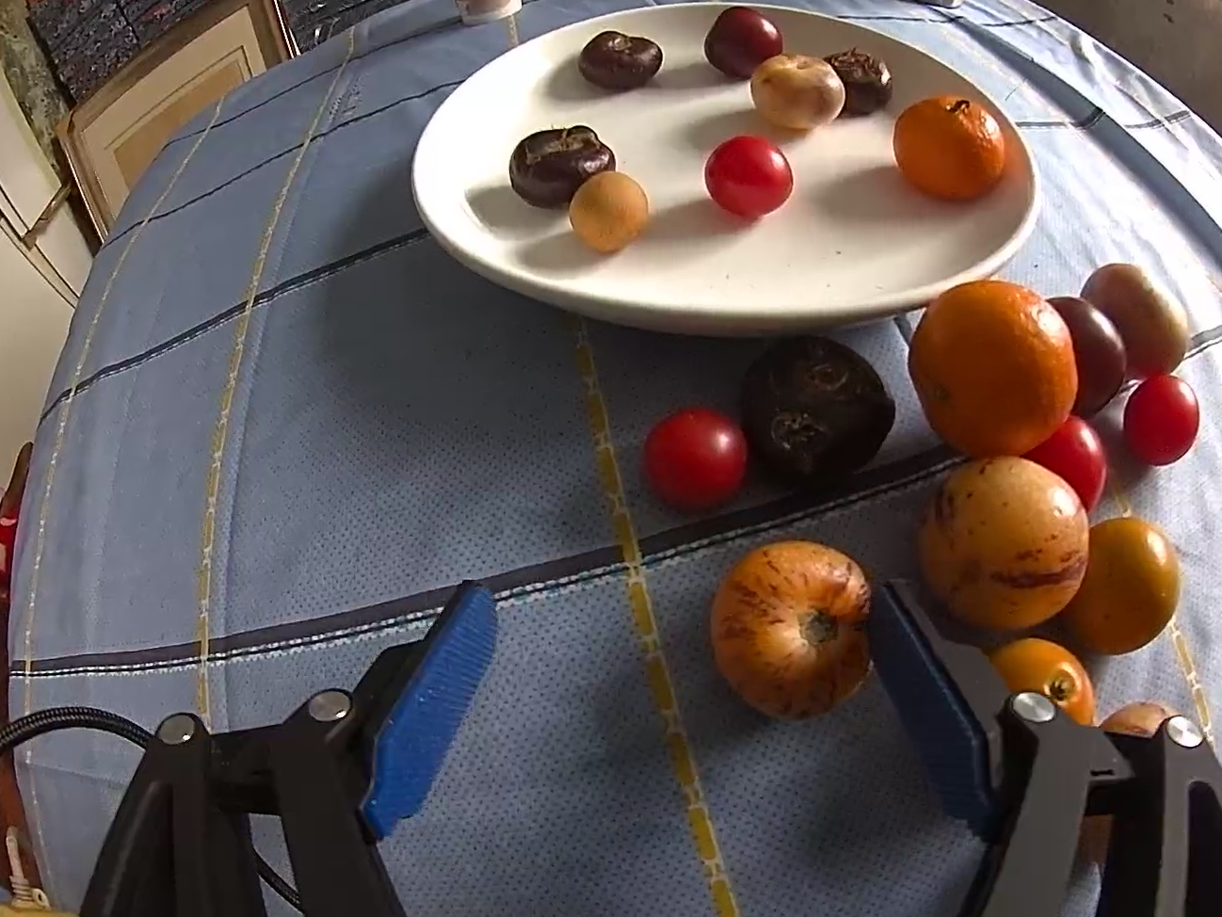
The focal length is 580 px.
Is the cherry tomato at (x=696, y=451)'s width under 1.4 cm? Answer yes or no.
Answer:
No.
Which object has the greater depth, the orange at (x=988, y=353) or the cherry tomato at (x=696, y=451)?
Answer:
The cherry tomato.
